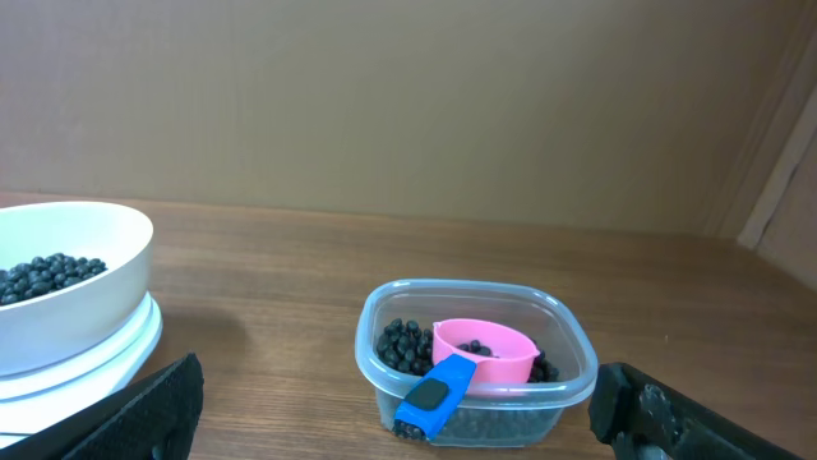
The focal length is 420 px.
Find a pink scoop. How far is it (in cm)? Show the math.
Location: (503, 369)
Opposite edges: (433, 347), (536, 356)
Apparent span = √((536 − 433)² + (356 − 347)²) = 103 px
True span ≈ 7.0 cm
Distance = focal length × true span / apparent span = 420 × 7.0 / 103 = 28.5 cm
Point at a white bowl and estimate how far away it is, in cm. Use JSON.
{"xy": [55, 325], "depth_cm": 25.5}
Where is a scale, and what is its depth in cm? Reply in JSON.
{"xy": [46, 394], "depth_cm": 27.2}
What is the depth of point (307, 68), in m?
0.549
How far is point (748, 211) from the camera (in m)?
0.627
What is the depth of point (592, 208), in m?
0.636
